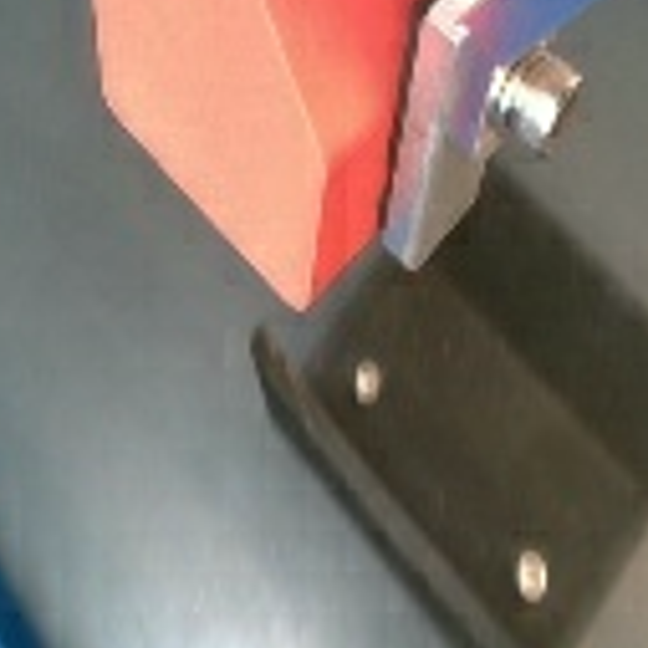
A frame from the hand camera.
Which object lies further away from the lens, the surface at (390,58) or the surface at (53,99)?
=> surface at (53,99)
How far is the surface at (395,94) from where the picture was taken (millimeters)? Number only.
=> 122
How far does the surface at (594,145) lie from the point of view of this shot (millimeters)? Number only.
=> 339
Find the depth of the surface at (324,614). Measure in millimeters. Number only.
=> 296
